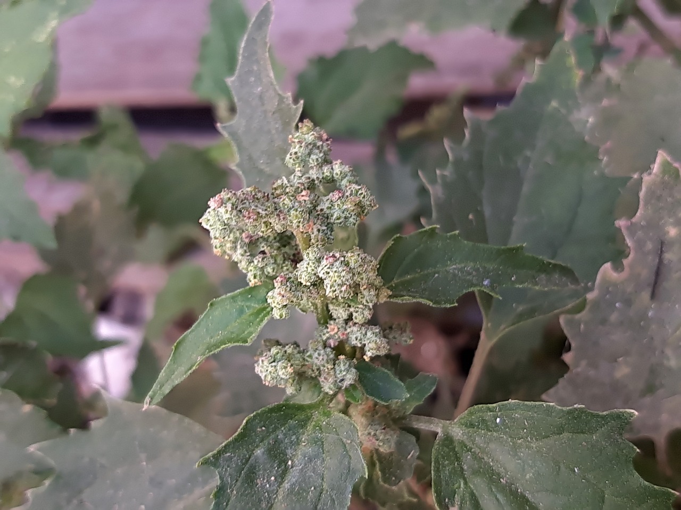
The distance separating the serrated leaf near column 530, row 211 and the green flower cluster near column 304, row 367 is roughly six centimetres.
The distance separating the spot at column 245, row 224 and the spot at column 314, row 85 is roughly twelve centimetres.
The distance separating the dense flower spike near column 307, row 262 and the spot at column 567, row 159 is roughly six centimetres.
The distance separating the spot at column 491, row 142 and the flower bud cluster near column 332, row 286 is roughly six centimetres.
